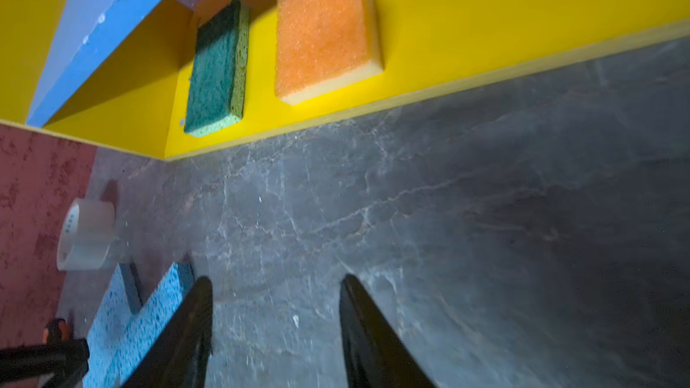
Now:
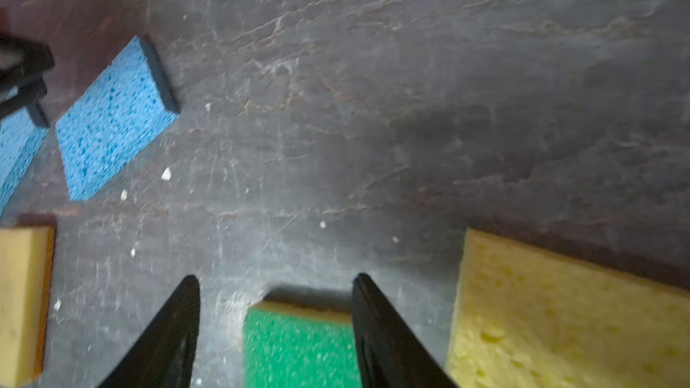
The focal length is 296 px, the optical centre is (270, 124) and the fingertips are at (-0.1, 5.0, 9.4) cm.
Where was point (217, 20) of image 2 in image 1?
[294, 206]
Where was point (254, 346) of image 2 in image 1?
out of view
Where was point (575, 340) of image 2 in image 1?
out of view
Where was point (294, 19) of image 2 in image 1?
[385, 211]
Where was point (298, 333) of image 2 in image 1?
out of view
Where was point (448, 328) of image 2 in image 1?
out of view
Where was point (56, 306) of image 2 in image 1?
out of view
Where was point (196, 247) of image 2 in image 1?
out of view
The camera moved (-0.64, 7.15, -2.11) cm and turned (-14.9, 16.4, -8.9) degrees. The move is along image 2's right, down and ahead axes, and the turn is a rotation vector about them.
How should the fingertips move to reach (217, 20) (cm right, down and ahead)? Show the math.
In image 1: (294, 206)
Lens distortion: small, but non-square pixels can throw off triangulation
Depth by eye ≈ 22.9 cm
Right of the camera ≈ -4.0 cm
Down from the camera ≈ -7.5 cm
Offset = (right, down, depth) − fingertips = (-4.0, -7.5, 22.9) − (-0.1, 5.0, 9.4) = (-3.9, -12.5, 13.5) cm
Between the fingers? no
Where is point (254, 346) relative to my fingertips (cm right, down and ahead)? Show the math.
In image 1: out of view, so can't triangulate
Depth by eye ≈ 15.7 cm
Right of the camera ≈ -0.8 cm
Down from the camera ≈ 11.1 cm
Offset = (right, down, depth) − fingertips = (-0.8, 11.1, 15.7) − (-0.1, 5.0, 9.4) = (-0.7, 6.1, 6.3) cm
Between the fingers? no
